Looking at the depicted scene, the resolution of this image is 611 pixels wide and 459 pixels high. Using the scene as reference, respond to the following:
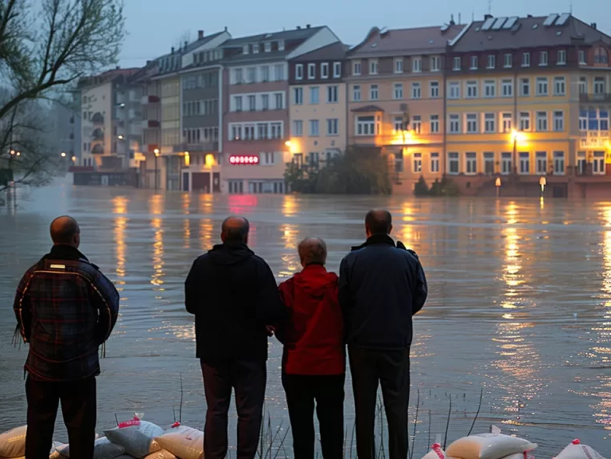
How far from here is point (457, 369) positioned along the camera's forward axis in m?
12.8

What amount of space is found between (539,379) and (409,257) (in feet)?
16.1

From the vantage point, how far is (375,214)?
7660 millimetres

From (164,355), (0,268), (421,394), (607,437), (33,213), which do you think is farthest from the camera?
(33,213)

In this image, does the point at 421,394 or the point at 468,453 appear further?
the point at 421,394

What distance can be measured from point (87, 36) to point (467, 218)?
693 inches

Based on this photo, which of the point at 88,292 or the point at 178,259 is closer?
the point at 88,292

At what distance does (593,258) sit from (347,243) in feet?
23.5

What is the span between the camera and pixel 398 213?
2321 inches

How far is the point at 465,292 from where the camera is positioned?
69.6 feet

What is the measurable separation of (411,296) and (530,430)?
2517 mm

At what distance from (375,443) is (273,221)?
3995 cm

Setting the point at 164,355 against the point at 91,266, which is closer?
the point at 91,266

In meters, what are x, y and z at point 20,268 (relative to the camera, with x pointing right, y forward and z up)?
(-5.92, 25.74, -0.82)

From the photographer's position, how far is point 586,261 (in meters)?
28.1

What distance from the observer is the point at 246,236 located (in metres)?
7.44

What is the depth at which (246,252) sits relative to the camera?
7423 mm

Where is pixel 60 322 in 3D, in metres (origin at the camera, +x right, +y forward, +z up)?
(-1.40, 7.08, -0.53)

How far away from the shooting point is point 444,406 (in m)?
10.8

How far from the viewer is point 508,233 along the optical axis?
132 feet

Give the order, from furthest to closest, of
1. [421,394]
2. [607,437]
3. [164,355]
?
1. [164,355]
2. [421,394]
3. [607,437]

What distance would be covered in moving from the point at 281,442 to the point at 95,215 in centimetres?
4669

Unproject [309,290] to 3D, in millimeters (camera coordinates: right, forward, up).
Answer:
(21, 7383, -363)
